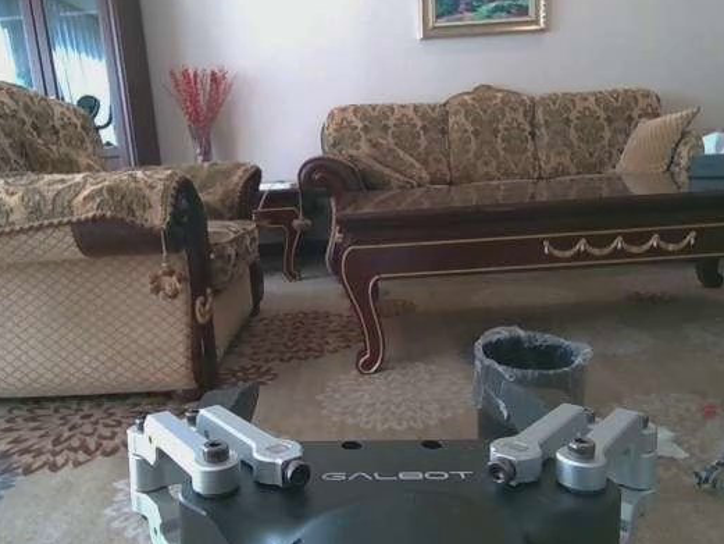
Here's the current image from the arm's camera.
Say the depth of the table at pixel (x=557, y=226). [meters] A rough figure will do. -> Approx. 1.6 meters.
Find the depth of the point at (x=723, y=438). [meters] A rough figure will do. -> Approx. 1.2 meters.
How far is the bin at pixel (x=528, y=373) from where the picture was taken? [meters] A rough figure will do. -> Approx. 1.0 meters.
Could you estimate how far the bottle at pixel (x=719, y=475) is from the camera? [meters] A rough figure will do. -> Approx. 1.0 meters.
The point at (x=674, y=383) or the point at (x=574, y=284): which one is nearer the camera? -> The point at (x=674, y=383).
